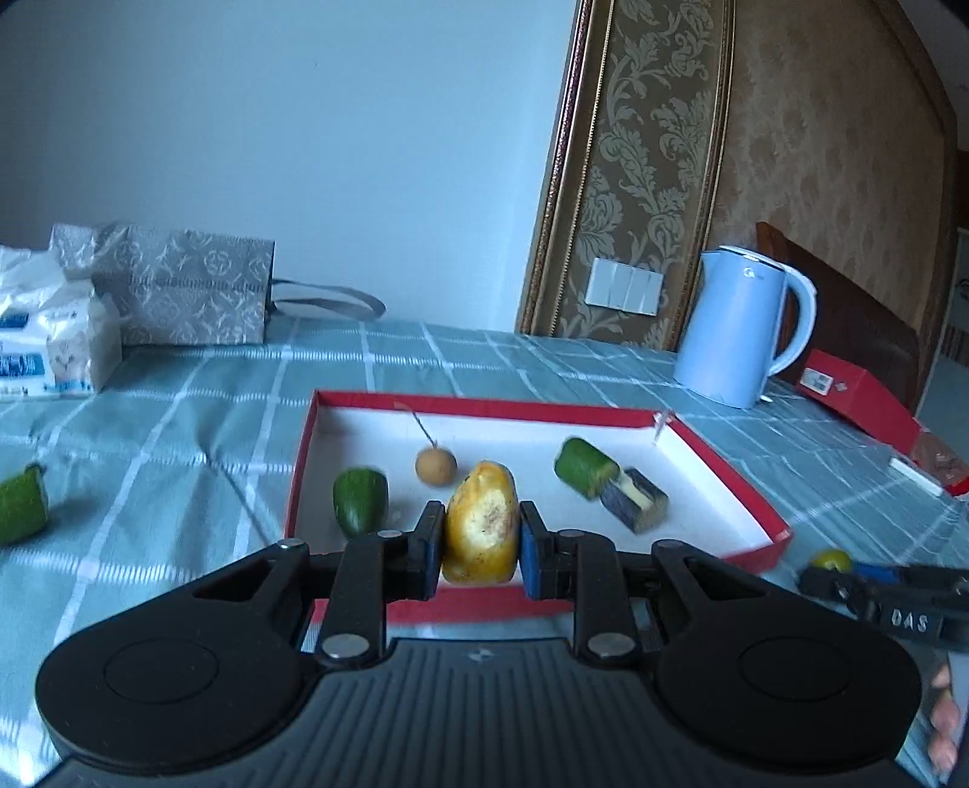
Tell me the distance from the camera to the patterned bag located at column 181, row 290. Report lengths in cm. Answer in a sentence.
That's 40.6 cm.

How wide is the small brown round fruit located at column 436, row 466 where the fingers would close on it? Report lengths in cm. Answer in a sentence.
It measures about 2.7 cm.

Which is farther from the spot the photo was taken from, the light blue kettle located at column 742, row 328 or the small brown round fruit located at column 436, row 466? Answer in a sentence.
The light blue kettle is more distant.

